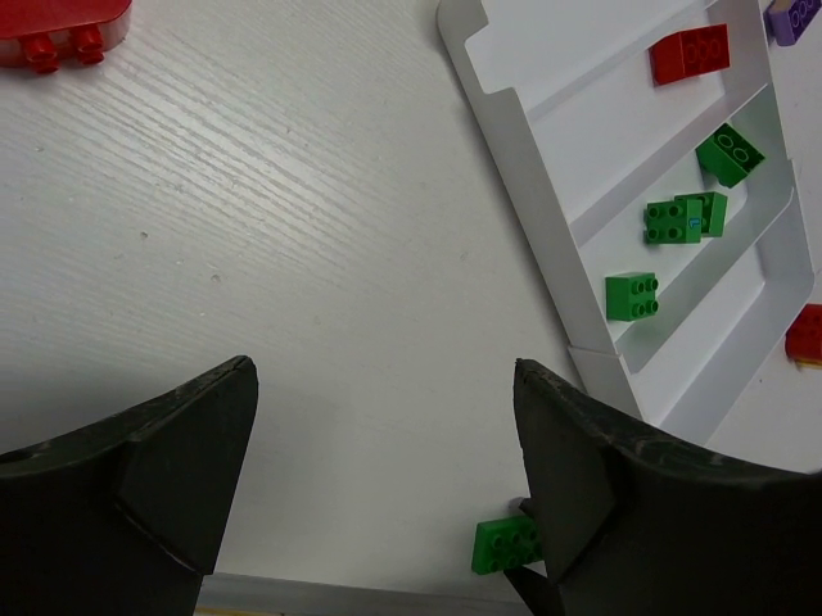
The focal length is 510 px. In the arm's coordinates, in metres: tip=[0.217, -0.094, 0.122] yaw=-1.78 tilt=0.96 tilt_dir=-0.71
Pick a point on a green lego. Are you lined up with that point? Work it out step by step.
Green lego: at (726, 154)
Spot straight below the gripper: (260, 331)
Gap right in the picture ≈ 0.362 m
Gap up in the picture ≈ 0.122 m
Picture right, in the arm's axes = (cos(yaw), sin(yaw)) = (cos(-1.78), sin(-1.78)) = (-0.208, -0.978)
Picture up, in the arm's axes = (-sin(yaw), cos(yaw)) = (0.978, -0.208)
Move = gap right × picture right + gap up × picture up = 0.362 × (-0.208, -0.978) + 0.122 × (0.978, -0.208) = (0.044, -0.379) m
Target = tip + move = (0.217, -0.094) + (0.044, -0.379) = (0.261, -0.473) m
Length of the move = √(0.044² + (-0.379)²) = 0.382 m
Lined up (within 0.02 m)? 0.382 ≥ 0.02, so no
